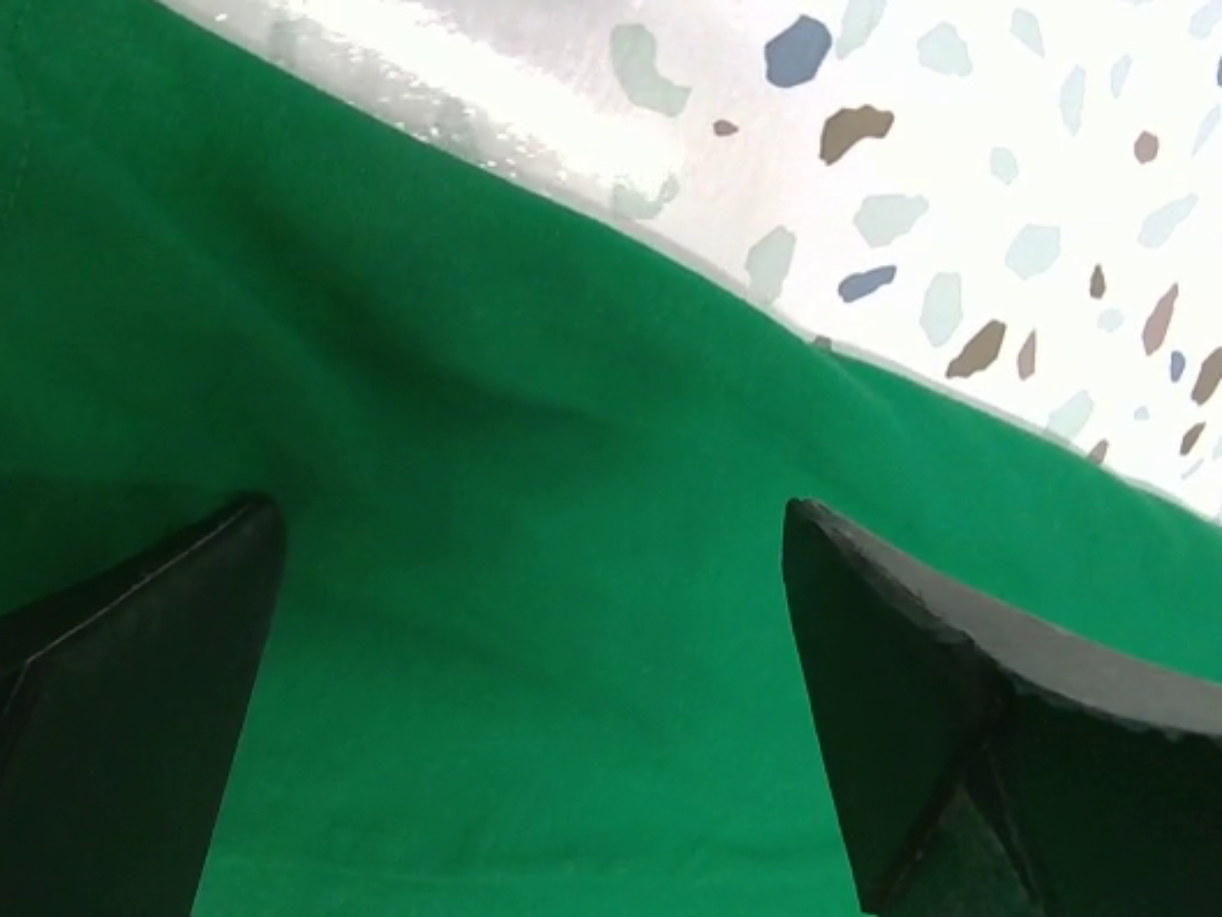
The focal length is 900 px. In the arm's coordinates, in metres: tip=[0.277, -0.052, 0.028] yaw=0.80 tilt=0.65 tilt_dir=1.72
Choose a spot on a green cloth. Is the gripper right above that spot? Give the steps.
Green cloth: at (137, 280)
Spot straight below the gripper: (491, 477)
Error right in the image ≈ -0.052 m
Error up in the image ≈ 0.040 m
Image right, in the arm's axes = (cos(yaw), sin(yaw)) = (cos(0.80), sin(0.80)) = (0.697, 0.717)
Image up, in the arm's axes = (-sin(yaw), cos(yaw)) = (-0.717, 0.697)
Move = error right × image right + error up × image up = -0.052 × (0.697, 0.717) + 0.040 × (-0.717, 0.697) = (-0.065, -0.009) m
New position = tip + move = (0.277, -0.052) + (-0.065, -0.009) = (0.212, -0.061) m
Length of the move = √((-0.065)² + (-0.009)²) = 0.066 m
Lined up (within 0.02 m)? 0.066 ≥ 0.02, so no
